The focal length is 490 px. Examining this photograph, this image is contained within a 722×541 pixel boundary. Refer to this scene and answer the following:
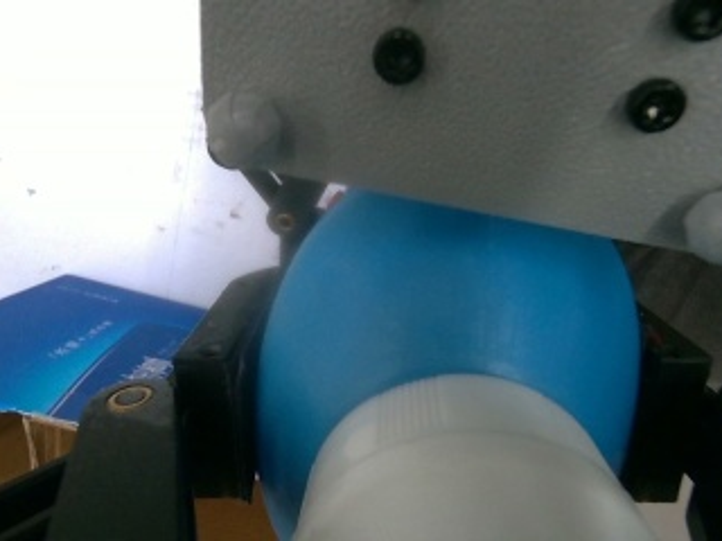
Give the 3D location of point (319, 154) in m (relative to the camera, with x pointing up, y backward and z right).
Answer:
(0.017, -0.073, -0.006)

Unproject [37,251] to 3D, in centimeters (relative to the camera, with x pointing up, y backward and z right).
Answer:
(1.5, -38.2, -25.2)

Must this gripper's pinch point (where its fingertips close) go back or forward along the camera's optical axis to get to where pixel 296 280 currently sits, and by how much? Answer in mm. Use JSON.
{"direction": "back", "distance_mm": 35}

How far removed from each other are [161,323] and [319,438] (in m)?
0.305

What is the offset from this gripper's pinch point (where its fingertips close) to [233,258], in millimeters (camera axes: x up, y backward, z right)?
(17, -259, -108)

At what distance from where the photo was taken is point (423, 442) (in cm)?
5.3

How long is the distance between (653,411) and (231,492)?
0.068 meters

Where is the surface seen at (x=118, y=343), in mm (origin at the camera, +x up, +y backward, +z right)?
(-46, -306, -151)

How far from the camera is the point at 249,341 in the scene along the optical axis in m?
0.082

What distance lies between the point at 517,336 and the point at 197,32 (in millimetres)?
338

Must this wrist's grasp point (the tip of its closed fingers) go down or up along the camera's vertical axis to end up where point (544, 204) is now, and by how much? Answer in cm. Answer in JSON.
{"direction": "up", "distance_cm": 1.8}

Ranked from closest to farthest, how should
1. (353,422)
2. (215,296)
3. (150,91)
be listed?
1. (353,422)
2. (150,91)
3. (215,296)

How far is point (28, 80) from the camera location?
1.134ft

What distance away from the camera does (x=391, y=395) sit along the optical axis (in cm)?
6.4

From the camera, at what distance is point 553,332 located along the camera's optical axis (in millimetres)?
69

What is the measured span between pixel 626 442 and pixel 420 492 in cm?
4.7

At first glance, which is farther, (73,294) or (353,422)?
(73,294)

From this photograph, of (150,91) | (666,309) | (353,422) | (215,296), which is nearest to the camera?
(353,422)

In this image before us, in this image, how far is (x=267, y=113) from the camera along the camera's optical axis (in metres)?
0.068

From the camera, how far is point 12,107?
35.2cm

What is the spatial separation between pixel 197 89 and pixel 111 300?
16.4 centimetres

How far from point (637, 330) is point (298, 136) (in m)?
0.062

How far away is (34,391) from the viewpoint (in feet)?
0.799

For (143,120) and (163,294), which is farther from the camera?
(163,294)

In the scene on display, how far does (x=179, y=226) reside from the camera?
36.8 cm

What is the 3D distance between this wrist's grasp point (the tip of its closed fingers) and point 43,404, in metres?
0.212

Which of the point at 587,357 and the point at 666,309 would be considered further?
the point at 666,309
